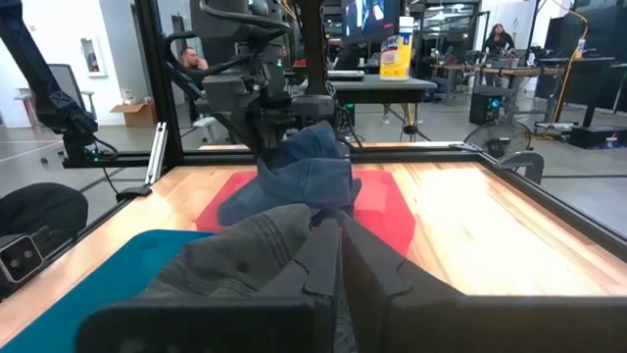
Question: How far is point column 134, row 281 from me, looking through this camera, in centimetres? Number only.
Answer: 33.4

Question: Taking 30cm as the threshold, is point column 362, row 200 beyond it from the camera? (yes/no)
Answer: Yes.

Question: Which is closer: point column 112, row 53, point column 168, row 163?
Answer: point column 168, row 163

Question: Please verify whether the lens is less than 100cm from point column 164, row 63. (yes/no)
Answer: Yes.

Question: Let me know the depth of point column 469, row 282. Measure in centimetres. Number only.
Answer: 36.5

